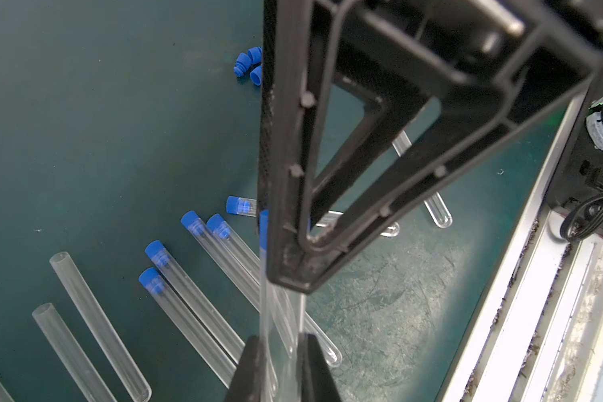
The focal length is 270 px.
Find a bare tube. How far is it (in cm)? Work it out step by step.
Pixel: (61, 261)
Endpoints: (56, 254), (146, 401)
Apparent size = √((146 - 56)² + (401 - 254)²) = 172 px
Real size ≈ 15.2 cm
Distance = focal length · real size / apparent size = 270 · 15.2 / 172 = 23.9 cm
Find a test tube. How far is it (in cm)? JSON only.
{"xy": [82, 371], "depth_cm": 22.5}
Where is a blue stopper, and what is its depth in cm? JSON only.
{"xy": [152, 281], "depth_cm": 23.5}
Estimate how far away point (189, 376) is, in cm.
22.0
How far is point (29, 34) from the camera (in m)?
0.332
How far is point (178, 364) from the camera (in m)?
0.223
